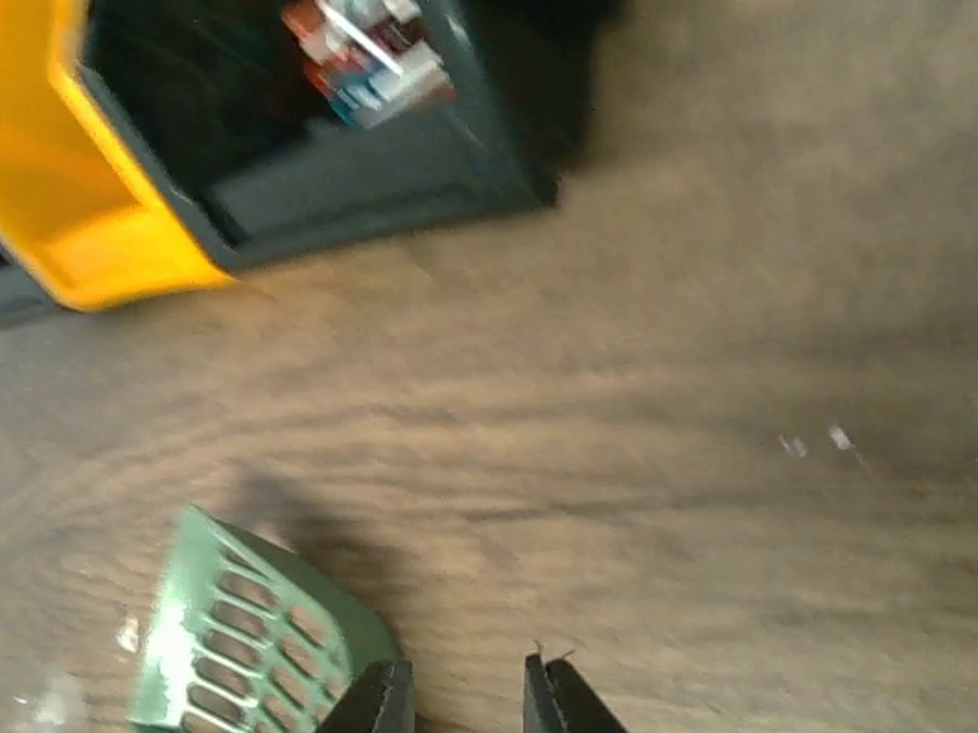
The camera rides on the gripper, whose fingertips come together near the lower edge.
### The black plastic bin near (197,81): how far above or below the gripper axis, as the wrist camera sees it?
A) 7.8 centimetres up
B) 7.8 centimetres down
A

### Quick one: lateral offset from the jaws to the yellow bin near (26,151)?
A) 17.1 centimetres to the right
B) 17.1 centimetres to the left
B

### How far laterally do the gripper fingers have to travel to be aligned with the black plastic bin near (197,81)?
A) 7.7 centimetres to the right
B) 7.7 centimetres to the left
B

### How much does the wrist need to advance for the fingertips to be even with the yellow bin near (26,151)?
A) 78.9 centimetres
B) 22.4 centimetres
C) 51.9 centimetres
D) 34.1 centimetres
B

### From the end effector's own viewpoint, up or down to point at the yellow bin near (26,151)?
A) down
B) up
B

